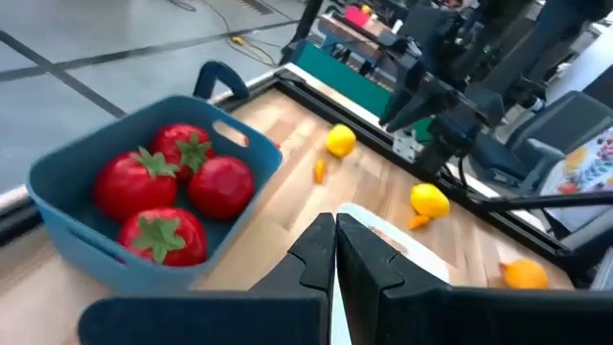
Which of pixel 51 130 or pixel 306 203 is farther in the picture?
pixel 51 130

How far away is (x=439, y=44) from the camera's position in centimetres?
35.9

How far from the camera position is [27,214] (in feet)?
0.812

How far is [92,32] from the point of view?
2.197m

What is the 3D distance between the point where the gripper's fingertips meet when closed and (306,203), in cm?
33.0

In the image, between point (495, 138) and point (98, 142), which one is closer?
point (98, 142)

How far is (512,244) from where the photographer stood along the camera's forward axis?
631 millimetres

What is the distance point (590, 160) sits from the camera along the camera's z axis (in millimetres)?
2907

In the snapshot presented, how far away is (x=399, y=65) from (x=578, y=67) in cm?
486.1

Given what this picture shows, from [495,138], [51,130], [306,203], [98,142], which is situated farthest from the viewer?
[495,138]

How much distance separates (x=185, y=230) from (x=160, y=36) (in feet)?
9.459

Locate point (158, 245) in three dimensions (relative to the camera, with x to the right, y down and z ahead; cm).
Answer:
(-11.0, 5.2, 22.7)

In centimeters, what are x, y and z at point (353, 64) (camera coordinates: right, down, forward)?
(25.5, -62.3, 174.5)

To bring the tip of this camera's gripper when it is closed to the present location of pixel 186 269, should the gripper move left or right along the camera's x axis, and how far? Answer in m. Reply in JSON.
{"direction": "left", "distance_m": 0.092}

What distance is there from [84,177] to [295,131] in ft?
1.184

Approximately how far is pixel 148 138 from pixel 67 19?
262.4cm

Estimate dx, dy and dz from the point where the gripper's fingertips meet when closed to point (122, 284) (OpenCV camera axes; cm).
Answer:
(-15.3, 6.4, 12.5)

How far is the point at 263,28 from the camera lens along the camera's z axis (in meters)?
3.914

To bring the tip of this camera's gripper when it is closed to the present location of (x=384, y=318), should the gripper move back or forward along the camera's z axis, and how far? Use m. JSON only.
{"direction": "back", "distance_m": 0.052}

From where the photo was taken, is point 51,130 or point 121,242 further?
point 51,130

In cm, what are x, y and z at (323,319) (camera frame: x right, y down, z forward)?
(0.2, 1.7, 3.7)

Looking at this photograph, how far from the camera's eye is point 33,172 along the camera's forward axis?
0.209m

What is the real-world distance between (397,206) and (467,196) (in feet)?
0.669

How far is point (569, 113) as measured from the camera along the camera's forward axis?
2.225m

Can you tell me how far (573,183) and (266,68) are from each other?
3213mm

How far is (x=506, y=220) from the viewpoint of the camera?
2.136 ft

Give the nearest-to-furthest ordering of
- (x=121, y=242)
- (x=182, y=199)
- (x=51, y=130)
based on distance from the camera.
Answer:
(x=121, y=242) < (x=182, y=199) < (x=51, y=130)
